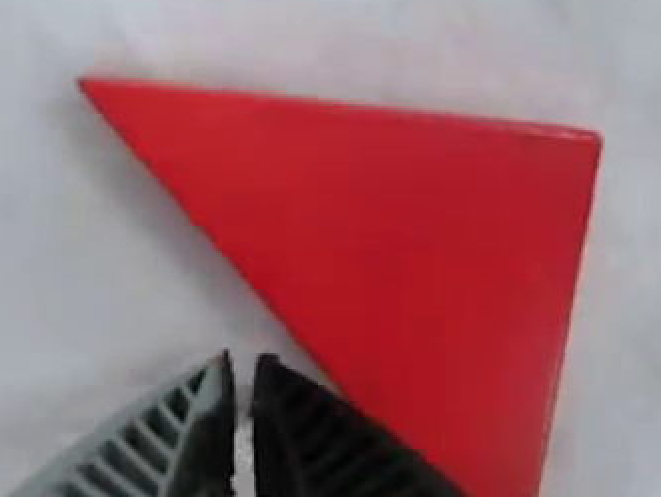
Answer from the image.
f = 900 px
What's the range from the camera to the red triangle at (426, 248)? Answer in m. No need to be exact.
0.12

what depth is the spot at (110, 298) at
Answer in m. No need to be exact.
0.12

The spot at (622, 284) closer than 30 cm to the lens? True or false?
True.

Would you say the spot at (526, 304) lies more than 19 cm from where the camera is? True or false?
False.

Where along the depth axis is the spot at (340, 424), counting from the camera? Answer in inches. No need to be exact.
4

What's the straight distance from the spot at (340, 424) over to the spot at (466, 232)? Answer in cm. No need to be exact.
3

